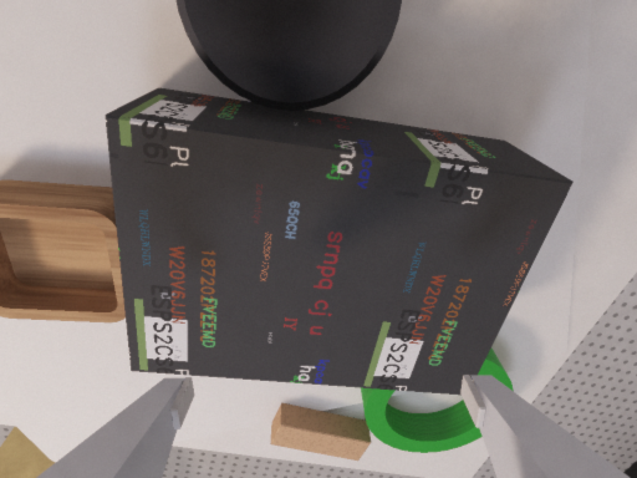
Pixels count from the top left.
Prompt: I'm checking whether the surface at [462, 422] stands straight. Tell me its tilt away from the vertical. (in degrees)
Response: Approximately 0 deg

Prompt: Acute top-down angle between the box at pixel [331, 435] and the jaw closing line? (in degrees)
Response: Approximately 22 deg

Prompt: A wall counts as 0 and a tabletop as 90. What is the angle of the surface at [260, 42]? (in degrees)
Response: Approximately 90 deg

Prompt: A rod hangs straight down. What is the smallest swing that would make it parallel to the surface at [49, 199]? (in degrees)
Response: Approximately 0 deg

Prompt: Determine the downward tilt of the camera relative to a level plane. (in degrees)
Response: Approximately 61 deg

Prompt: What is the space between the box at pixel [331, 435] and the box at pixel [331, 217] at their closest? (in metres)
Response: Approximately 0.092 m

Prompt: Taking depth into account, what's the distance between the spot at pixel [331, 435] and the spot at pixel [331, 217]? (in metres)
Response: Approximately 0.206 m

